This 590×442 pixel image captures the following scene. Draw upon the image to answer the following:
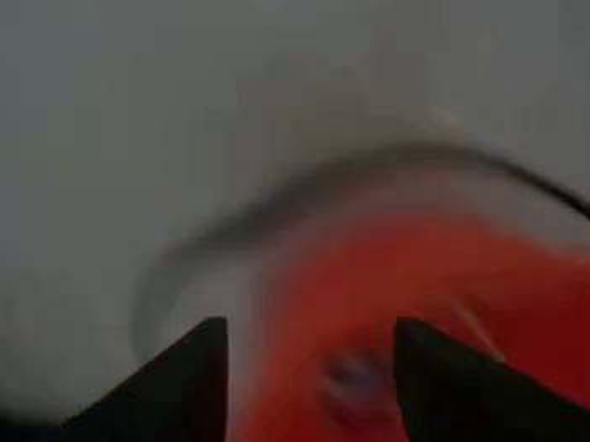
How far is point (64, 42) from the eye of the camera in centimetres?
24.8

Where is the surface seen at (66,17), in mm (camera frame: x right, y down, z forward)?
(-104, -92, 245)

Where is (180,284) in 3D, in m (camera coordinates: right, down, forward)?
(-0.060, 0.033, 0.281)

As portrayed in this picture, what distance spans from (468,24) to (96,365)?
25.5 centimetres

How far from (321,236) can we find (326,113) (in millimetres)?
60

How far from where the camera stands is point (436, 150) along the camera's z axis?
0.27 m

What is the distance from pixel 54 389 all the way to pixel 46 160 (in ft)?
0.42

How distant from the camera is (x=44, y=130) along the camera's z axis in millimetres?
257

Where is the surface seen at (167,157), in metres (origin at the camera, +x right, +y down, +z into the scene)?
(-0.062, -0.031, 0.264)

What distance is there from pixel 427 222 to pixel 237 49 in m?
0.12

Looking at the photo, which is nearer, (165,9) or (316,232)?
(165,9)

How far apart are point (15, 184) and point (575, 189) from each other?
27.9 cm

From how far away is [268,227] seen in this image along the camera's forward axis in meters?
0.28

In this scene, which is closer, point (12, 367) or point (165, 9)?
point (165, 9)

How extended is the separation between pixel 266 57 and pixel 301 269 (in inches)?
4.13

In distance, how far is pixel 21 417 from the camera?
0.30m

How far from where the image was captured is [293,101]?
261 mm

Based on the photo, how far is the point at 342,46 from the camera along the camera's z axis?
0.842 ft

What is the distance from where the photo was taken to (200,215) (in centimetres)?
27.2

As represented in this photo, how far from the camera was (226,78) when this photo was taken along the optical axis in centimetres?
25.7

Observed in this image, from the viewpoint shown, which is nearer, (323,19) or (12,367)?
(323,19)
